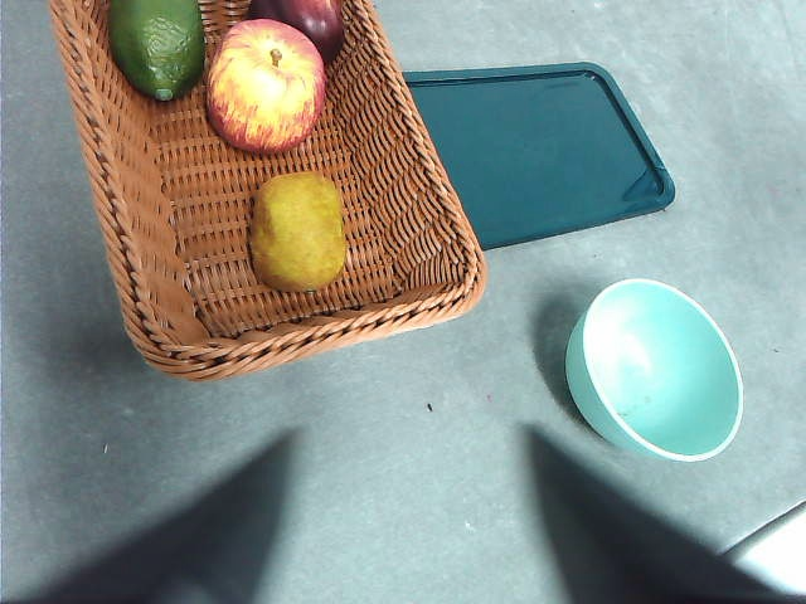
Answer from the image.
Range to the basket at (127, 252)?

Approx. 0.274 m.

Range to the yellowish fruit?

Approx. 0.315 m.

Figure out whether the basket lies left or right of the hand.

Left.

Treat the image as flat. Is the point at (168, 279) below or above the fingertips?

Above.

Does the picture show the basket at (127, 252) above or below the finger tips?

Above.

